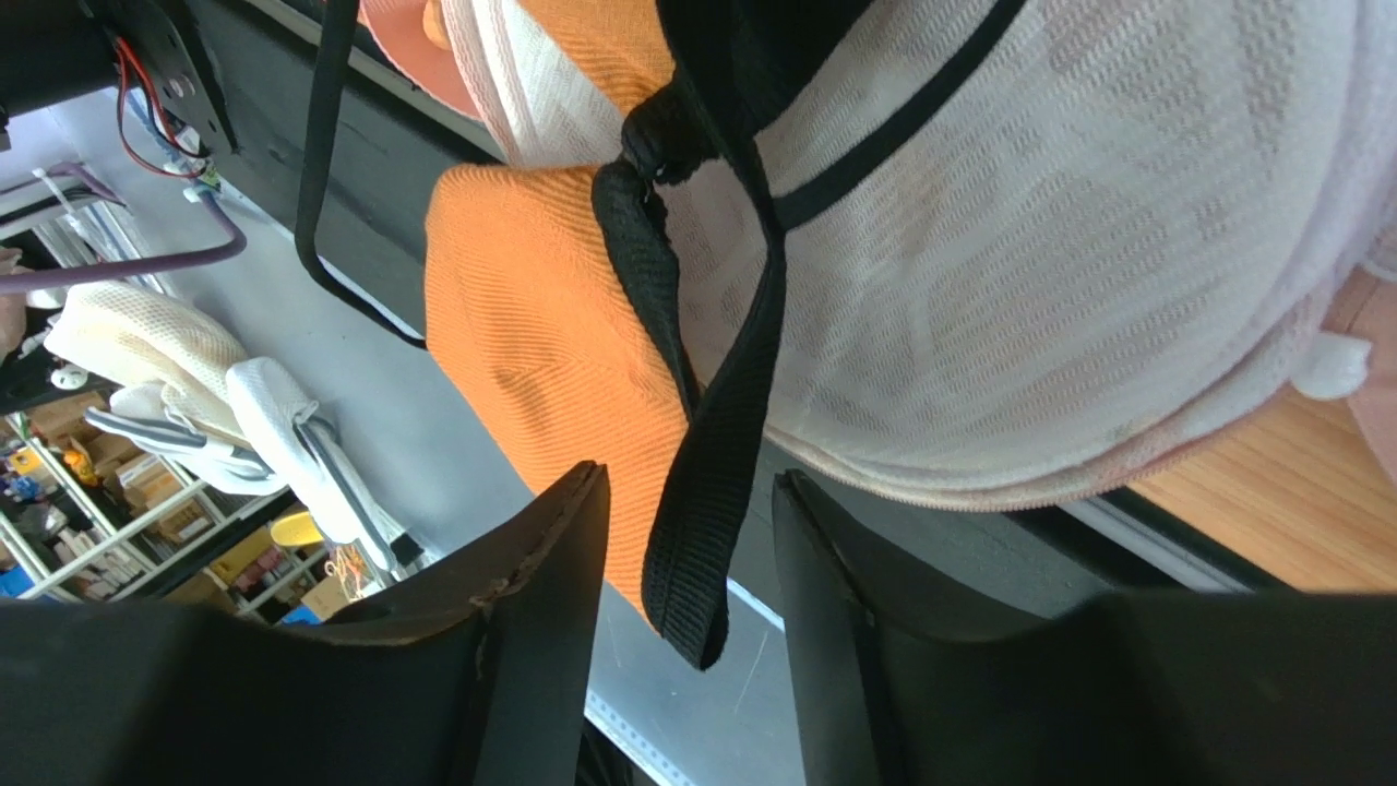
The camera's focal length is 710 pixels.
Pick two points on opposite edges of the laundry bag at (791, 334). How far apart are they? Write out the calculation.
Real size ≈ 22.7 cm
Edge pixels: (427, 334), (1381, 334)
Apparent size = 1381 - 427 = 954 px
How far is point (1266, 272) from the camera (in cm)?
9.0
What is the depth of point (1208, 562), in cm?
14.2
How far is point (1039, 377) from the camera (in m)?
0.12
